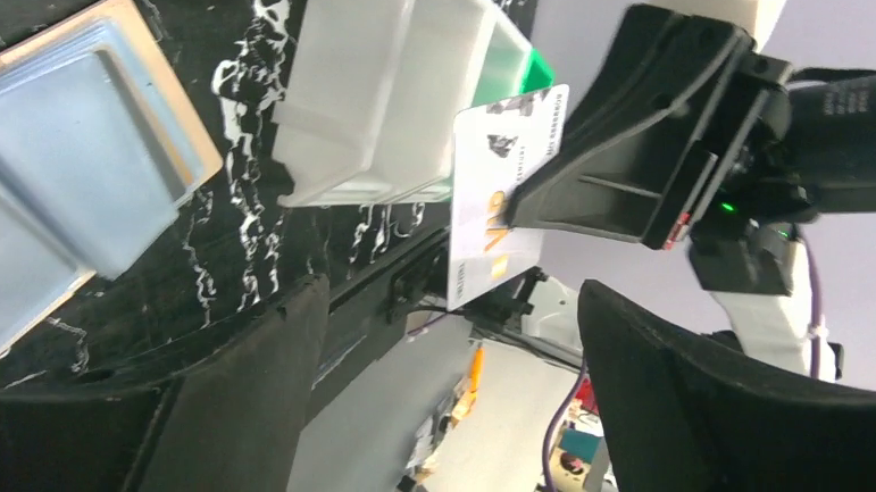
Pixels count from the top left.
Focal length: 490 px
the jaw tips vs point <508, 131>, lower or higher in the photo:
lower
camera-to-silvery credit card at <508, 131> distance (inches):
6.7
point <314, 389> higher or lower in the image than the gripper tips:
lower
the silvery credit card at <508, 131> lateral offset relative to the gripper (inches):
right 0.8
